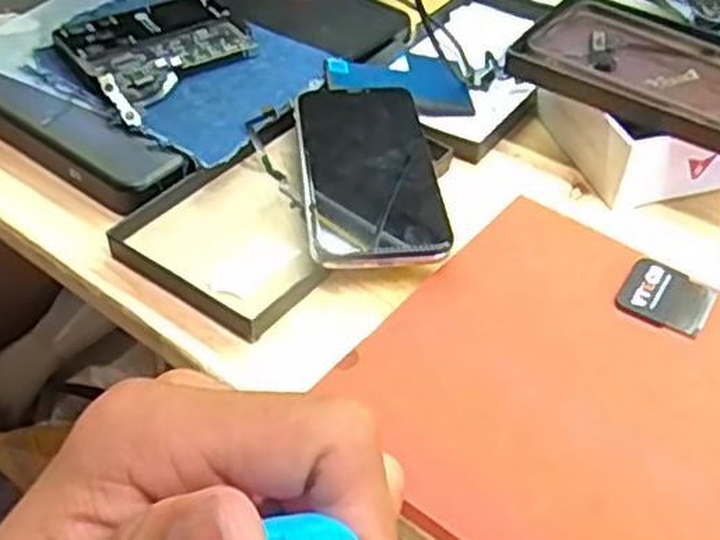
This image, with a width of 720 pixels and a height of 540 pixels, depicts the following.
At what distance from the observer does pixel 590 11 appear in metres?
0.505

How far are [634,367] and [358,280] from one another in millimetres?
137

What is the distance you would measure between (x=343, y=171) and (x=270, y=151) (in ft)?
0.216

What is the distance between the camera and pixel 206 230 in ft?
1.464

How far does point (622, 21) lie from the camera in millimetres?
504

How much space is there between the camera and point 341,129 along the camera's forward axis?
0.466 metres

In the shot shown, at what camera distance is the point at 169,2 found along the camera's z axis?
21.54 inches

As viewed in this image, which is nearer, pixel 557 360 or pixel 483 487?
pixel 483 487

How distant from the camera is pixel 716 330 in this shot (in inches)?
15.49

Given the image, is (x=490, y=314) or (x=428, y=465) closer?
(x=428, y=465)

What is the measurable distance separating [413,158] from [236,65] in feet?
0.443

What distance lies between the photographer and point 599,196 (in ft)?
1.540

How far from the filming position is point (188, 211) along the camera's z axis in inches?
17.96

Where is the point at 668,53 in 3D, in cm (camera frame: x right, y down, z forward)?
(17.8, -12.5, 47.9)

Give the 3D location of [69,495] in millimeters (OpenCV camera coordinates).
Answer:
(-56, 44, 163)

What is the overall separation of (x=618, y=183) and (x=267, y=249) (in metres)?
0.192

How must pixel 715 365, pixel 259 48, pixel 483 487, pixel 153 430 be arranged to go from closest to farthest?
1. pixel 153 430
2. pixel 483 487
3. pixel 715 365
4. pixel 259 48

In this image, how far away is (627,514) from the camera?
12.81 inches

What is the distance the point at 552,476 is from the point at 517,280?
10.8 centimetres

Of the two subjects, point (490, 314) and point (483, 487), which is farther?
point (490, 314)

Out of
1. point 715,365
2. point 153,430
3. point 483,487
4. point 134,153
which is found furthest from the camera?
point 134,153

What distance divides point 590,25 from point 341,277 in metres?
0.225

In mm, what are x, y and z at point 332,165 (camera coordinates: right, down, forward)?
(-15, -56, 446)
